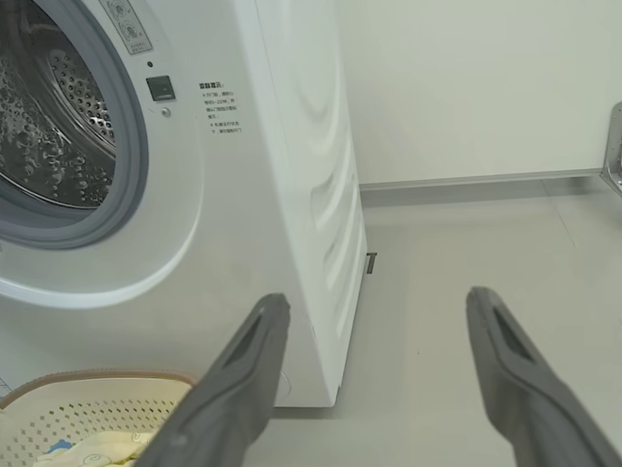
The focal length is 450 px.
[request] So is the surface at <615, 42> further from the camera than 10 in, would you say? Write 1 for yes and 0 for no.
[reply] 1
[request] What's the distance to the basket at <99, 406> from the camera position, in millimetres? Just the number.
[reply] 641
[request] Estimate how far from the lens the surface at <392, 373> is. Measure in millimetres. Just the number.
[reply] 687
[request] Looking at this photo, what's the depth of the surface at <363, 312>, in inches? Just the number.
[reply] 32.6
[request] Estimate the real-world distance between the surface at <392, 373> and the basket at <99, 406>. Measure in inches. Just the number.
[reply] 16.1
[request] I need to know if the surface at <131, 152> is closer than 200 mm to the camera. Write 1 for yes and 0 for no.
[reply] 0
